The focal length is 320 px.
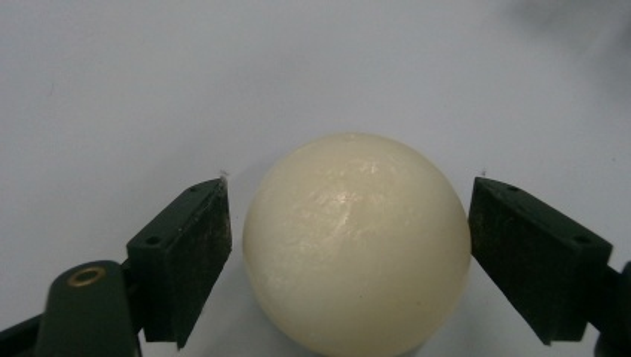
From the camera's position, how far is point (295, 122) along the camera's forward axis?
14.2 centimetres

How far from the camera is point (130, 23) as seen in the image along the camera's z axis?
16.9 cm

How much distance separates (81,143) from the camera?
5.48 inches

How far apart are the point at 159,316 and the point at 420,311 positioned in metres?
0.06

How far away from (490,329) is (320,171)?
0.08m

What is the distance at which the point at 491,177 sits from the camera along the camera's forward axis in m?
0.13

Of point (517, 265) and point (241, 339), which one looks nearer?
point (517, 265)

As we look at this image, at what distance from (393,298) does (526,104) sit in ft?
0.38

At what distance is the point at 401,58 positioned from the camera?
0.511 feet

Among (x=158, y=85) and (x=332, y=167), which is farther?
(x=158, y=85)

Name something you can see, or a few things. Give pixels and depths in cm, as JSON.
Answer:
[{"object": "ball", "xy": [357, 243], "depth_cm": 8.4}]

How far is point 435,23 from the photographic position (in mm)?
165

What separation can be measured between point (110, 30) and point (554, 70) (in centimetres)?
22.3

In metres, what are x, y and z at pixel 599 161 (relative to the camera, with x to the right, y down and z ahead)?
(0.117, -0.007, 0.132)

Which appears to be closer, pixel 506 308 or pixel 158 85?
pixel 506 308

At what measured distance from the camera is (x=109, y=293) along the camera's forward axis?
0.187 feet

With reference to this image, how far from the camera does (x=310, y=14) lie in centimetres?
16.9

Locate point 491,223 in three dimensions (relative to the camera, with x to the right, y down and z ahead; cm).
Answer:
(4.7, 1.2, 8.4)
